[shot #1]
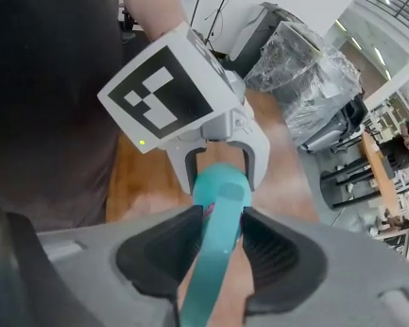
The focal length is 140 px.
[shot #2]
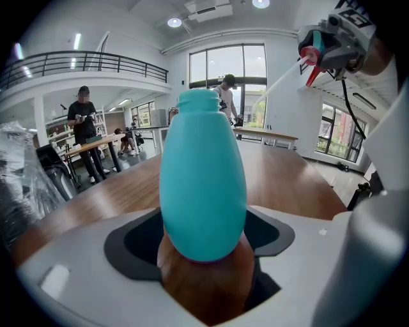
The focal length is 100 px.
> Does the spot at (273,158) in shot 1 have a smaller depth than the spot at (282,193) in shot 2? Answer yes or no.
No
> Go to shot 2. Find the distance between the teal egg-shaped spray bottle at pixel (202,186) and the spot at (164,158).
About 4.3 cm
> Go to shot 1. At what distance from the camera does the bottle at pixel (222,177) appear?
About 16.8 cm
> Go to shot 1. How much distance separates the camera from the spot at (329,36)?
About 243.7 cm
